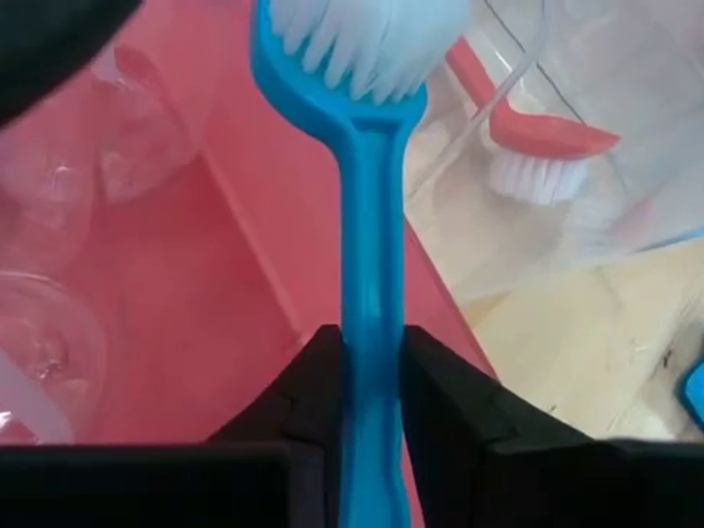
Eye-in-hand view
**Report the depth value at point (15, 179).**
In this image, the depth of point (15, 179) is roughly 13 cm.

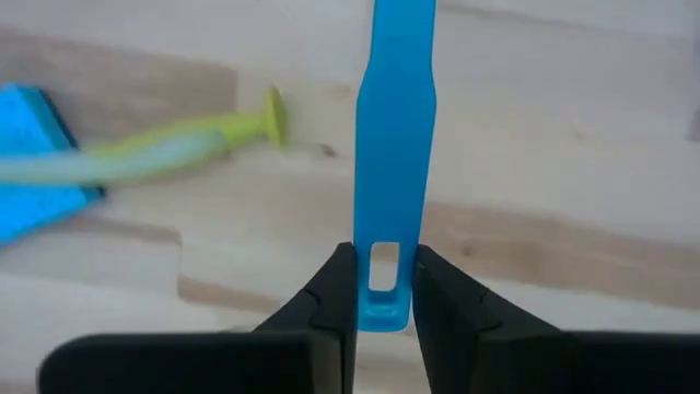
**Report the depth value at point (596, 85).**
In this image, the depth of point (596, 85) is roughly 20 cm.

